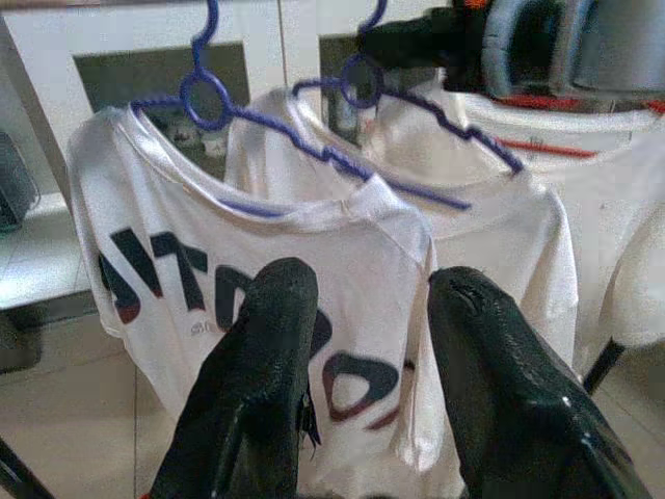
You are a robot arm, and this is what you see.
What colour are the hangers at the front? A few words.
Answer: Purple-blue
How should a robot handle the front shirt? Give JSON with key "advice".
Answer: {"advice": "Grip the fabric gently and avoid pulling hard, so it doesn't stretch or tear."}
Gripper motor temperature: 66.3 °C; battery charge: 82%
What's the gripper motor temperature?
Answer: The gripper motor temperature is 66.3 °C.
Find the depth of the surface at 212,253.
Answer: 368 mm
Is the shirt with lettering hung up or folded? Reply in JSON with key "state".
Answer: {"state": "hung up"}
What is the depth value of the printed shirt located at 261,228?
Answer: 331 mm
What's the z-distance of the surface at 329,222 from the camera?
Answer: 303 mm
